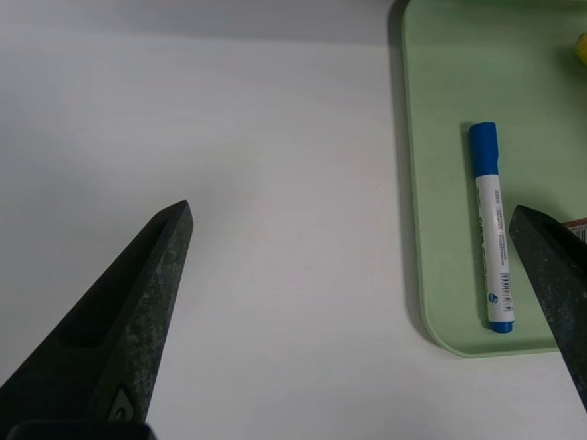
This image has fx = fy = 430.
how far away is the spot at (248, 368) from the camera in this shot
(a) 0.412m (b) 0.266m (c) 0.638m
(b)
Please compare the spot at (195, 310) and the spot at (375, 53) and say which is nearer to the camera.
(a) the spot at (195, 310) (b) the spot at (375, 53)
(a)
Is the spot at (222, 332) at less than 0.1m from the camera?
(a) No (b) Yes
(a)
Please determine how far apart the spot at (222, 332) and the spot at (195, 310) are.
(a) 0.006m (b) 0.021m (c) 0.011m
(b)
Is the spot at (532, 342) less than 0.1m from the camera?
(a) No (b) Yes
(a)
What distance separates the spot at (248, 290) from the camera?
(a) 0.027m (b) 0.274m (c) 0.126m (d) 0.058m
(b)
